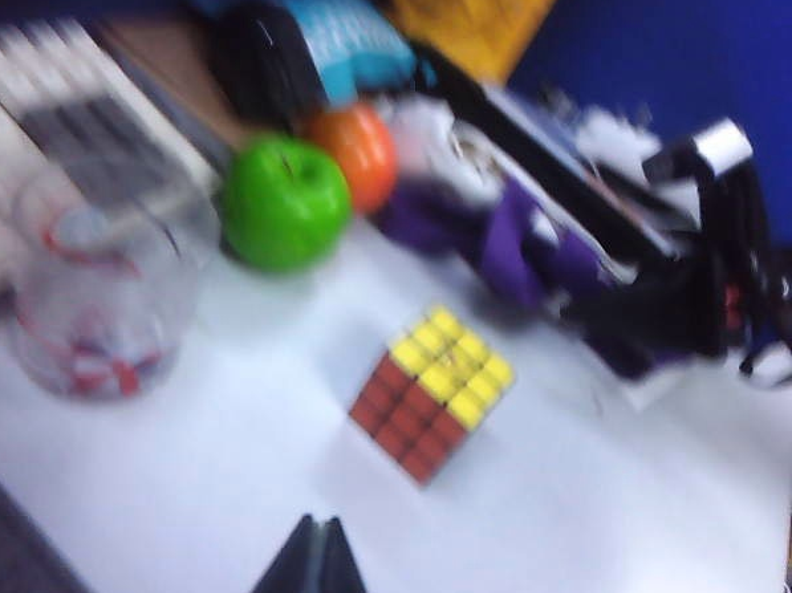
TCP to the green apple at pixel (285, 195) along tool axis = 10.3 in
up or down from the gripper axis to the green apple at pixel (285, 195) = down
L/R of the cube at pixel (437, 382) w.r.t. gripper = right
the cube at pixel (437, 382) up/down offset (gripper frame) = down 4.0 in
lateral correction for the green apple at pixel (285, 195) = left 1.8 in
